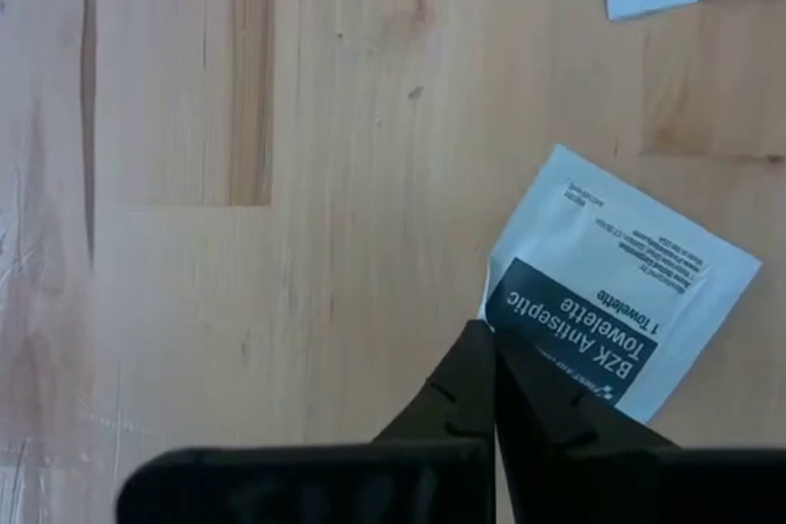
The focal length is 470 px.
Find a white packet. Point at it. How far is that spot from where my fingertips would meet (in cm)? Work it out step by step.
Where the fingertips would meet: pixel (498, 348), depth ≈ 11.0 cm
White packet: pixel (616, 283), depth ≈ 10.3 cm
Ahead = object depth - fingertip depth = 10.3 - 11.0 = -0.7 cm
Right of the fingertips ≈ 2.5 cm
Down from the fingertips ≈ -1.5 cm
Straight-line distance = sqrt(ahead^2 + right^2 + down^2) = sqrt((-0.7)^2 + 2.5^2 + (-1.5)^2) = 3.0 cm
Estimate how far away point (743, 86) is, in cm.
10.4
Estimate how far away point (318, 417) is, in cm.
10.9
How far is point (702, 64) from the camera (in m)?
0.104
